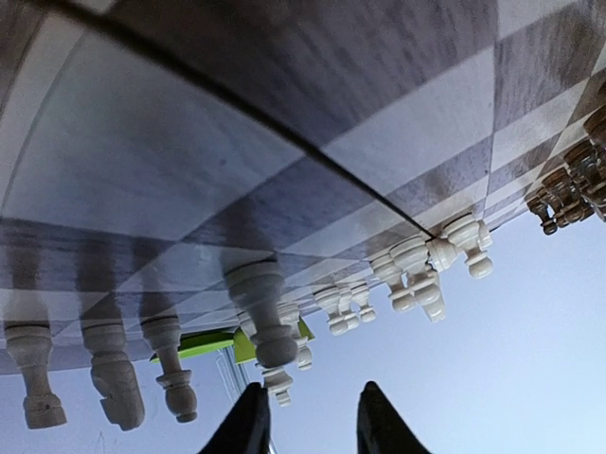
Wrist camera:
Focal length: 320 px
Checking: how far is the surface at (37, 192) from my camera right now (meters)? 0.028 m
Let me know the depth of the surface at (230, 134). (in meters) 0.033 m
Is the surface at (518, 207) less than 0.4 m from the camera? yes
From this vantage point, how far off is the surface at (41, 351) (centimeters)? 6.8 cm
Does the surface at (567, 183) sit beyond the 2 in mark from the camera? yes
